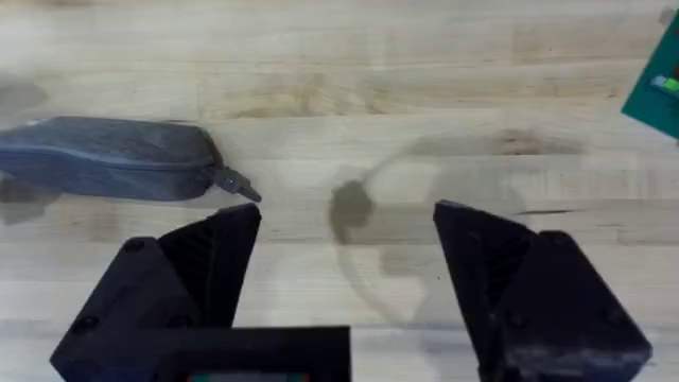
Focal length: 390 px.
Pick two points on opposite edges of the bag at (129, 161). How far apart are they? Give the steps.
Real size ≈ 8.0 cm
Edge pixels: (127, 197), (132, 120)
Apparent size = √((132 − 127)² + (197 − 120)²) = 77 px
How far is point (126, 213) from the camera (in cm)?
44.0
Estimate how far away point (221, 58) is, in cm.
42.8
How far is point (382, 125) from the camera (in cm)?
40.8
